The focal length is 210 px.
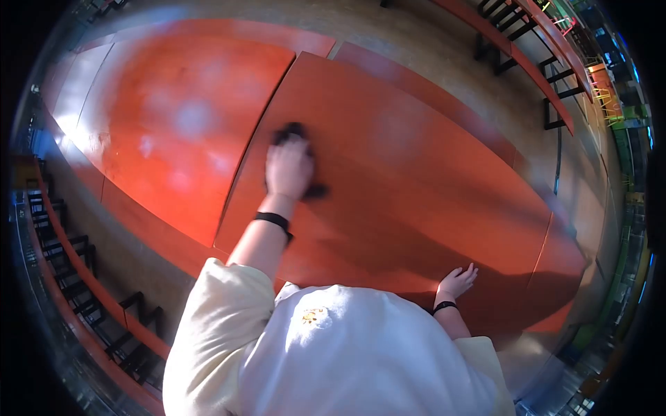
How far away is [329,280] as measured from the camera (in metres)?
0.554

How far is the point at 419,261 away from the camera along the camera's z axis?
53.7 centimetres

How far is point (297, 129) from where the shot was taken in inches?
19.50

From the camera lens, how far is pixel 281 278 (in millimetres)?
564

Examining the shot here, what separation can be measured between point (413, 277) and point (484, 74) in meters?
1.795

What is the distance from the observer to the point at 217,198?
0.622 metres

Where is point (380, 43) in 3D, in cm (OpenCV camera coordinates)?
(32.9, -117.8, 124.6)

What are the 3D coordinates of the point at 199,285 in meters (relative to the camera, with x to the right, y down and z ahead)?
(-0.187, 0.116, 0.233)

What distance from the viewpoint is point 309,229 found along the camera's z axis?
54.4cm

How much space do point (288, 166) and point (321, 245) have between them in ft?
0.722

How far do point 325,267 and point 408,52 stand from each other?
1.609 meters

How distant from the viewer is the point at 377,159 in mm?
527

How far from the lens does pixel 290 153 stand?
46.7cm

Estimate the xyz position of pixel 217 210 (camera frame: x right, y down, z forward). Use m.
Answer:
(-0.364, 0.027, 0.588)

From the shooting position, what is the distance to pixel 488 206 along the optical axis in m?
0.528

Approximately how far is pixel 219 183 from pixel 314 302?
596mm
